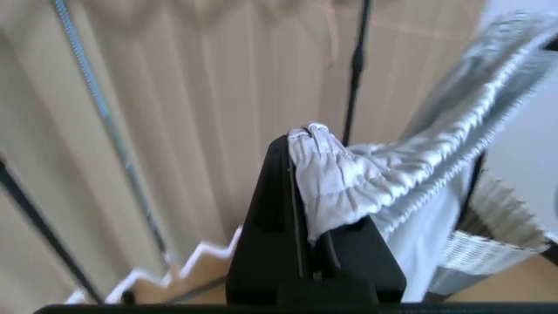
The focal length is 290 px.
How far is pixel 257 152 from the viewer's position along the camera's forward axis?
1.00m

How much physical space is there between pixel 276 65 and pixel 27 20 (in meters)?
0.59

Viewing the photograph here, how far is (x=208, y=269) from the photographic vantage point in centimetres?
114.0

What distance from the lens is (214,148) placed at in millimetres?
946

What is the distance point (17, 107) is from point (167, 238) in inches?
23.59

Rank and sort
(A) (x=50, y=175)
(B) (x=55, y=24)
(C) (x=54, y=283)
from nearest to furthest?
1. (B) (x=55, y=24)
2. (A) (x=50, y=175)
3. (C) (x=54, y=283)

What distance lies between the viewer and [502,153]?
1246 mm

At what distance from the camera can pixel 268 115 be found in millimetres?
963

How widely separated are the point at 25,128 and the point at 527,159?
1719mm

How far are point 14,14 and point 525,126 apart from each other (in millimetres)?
1645

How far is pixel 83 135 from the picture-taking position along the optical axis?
2.399 ft

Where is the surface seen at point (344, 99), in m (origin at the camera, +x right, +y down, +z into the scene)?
(0.250, -0.211, 1.050)

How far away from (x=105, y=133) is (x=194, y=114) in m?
0.23

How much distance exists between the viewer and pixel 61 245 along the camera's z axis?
60.5cm

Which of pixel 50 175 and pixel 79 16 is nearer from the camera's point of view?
pixel 79 16

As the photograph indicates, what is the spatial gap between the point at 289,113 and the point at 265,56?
230 millimetres

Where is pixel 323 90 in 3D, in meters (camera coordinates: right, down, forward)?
(0.162, -0.232, 0.986)

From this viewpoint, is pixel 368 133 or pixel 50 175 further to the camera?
pixel 368 133

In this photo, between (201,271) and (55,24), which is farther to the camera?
(201,271)

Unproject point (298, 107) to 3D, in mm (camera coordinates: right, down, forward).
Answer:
(75, -172, 995)

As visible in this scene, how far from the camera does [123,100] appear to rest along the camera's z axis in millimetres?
710

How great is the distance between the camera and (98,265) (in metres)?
0.97

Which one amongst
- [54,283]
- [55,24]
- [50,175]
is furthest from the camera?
[54,283]
